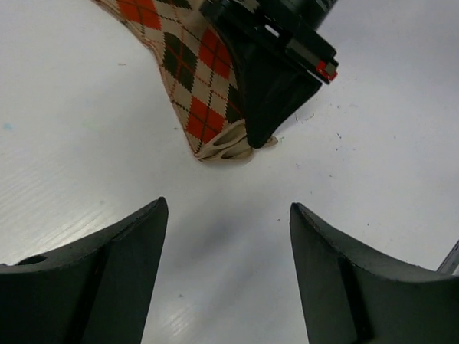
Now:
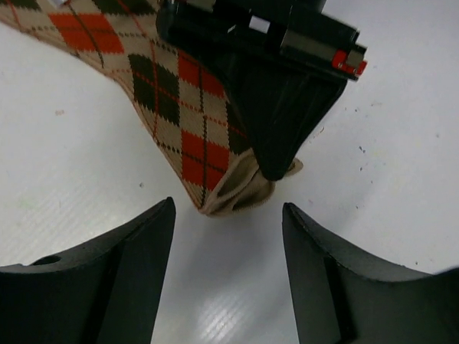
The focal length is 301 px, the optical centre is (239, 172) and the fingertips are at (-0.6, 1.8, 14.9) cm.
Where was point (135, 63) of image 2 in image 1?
[168, 39]
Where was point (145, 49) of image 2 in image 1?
[177, 31]
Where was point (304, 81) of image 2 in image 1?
[295, 76]
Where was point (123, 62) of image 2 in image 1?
[159, 36]
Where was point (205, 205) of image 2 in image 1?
[200, 152]
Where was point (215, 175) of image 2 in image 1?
[211, 133]
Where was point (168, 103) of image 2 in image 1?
[187, 74]
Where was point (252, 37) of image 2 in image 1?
[268, 36]
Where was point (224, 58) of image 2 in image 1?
[246, 46]
